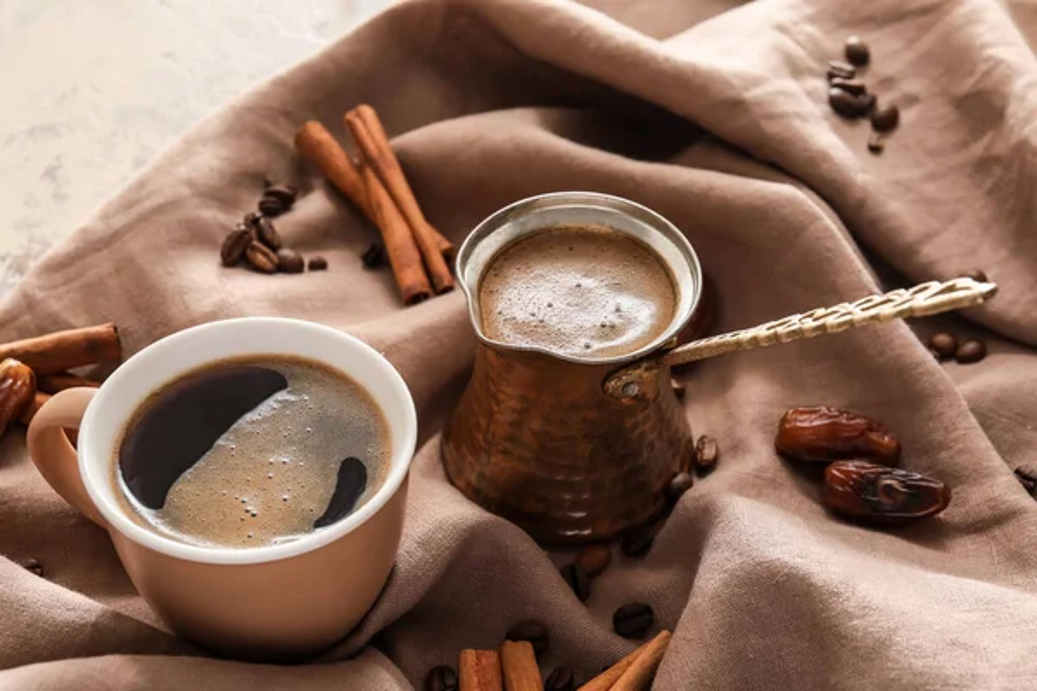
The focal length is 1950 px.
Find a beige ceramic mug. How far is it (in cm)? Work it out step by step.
Position in the image: (225, 577)
Endpoints: (66, 391), (374, 602)
Size in the image = √((374 − 66)² + (602 − 391)²) = 373 px
Real size ≈ 10.1 cm
Depth = focal length × real size / size in the image = 1950 × 10.1 / 373 = 52.8 cm
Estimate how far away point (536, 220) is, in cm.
59.5
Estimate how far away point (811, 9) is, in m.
0.72
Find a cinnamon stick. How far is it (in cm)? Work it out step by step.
Position in the image: (401, 197)
Endpoints: (353, 111), (451, 289)
Size in the image = √((451 − 353)² + (289 − 111)²) = 203 px
Real size ≈ 7.1 cm
Depth = focal length × real size / size in the image = 1950 × 7.1 / 203 = 68.2 cm
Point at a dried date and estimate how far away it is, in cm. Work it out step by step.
Position in the image: (882, 493)
Endpoints: (825, 486), (949, 501)
Size in the image = √((949 − 825)² + (501 − 486)²) = 125 px
Real size ≈ 3.7 cm
Depth = focal length × real size / size in the image = 1950 × 3.7 / 125 = 57.7 cm
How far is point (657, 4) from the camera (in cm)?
75.7
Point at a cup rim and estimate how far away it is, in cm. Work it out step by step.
Position in the image: (263, 551)
Endpoints: (80, 472), (415, 424)
Size in the image = √((415 − 80)² + (472 − 424)²) = 338 px
Real size ≈ 8.8 cm
Depth = focal length × real size / size in the image = 1950 × 8.8 / 338 = 50.8 cm
